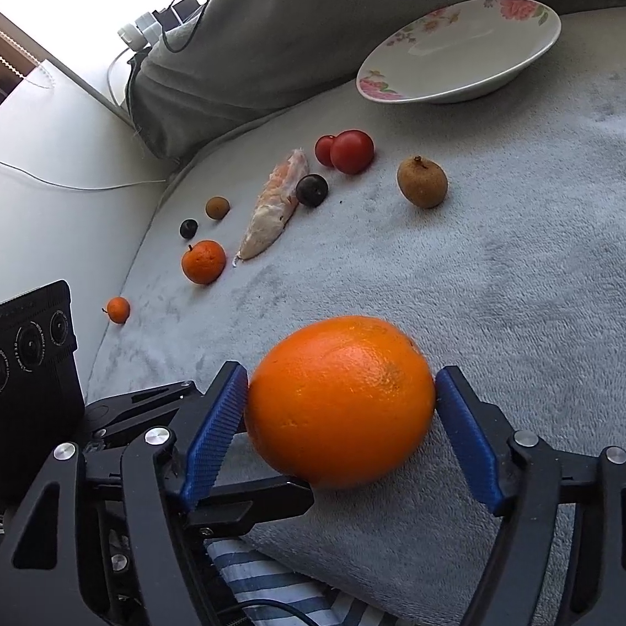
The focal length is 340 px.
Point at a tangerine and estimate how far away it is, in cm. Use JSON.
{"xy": [203, 261], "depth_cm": 27.6}
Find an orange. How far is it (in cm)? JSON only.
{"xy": [341, 397], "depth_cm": 9.6}
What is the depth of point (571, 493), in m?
0.057
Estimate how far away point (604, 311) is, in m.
0.100
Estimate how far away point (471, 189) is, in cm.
17.3
